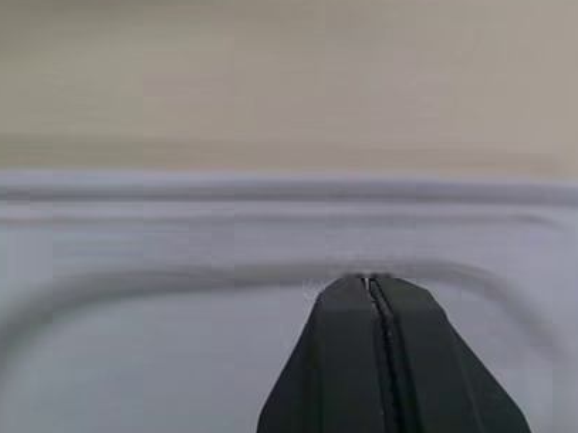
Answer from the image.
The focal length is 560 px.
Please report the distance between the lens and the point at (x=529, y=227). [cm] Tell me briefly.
Along the camera's viewing axis, the point at (x=529, y=227) is 14.9 cm out.
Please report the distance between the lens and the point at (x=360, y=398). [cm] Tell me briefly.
Along the camera's viewing axis, the point at (x=360, y=398) is 6.2 cm out.
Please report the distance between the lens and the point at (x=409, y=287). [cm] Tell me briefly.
Along the camera's viewing axis, the point at (x=409, y=287) is 8.4 cm out.
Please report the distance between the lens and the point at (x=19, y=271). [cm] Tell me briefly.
Along the camera's viewing axis, the point at (x=19, y=271) is 11.3 cm out.
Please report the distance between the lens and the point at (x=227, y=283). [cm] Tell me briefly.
Along the camera's viewing axis, the point at (x=227, y=283) is 12.0 cm out.
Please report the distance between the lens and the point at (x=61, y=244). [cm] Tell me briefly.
Along the camera's viewing axis, the point at (x=61, y=244) is 11.7 cm out.
